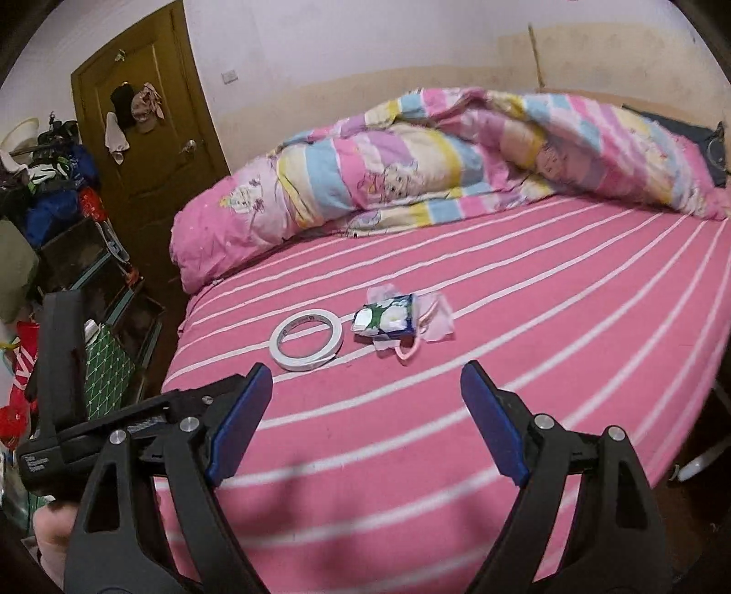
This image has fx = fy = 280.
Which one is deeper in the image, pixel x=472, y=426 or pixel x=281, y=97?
pixel x=281, y=97
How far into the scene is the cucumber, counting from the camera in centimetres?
I'd need a view that shows the cucumber, and this one doesn't.
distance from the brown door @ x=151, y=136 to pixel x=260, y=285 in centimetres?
around 149.6 cm
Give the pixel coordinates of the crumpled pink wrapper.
x=438, y=320
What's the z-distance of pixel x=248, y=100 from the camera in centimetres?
around 124.2 cm
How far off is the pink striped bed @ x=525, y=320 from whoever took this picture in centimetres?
around 30.8 cm
